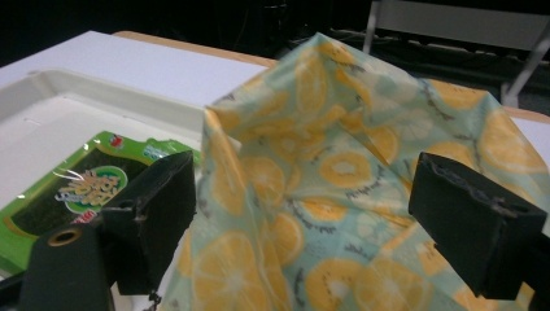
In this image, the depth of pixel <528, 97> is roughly 139 cm.
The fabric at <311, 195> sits 24 cm from the camera.
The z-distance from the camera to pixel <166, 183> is 8 cm.
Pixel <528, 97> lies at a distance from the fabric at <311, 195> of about 172 cm.
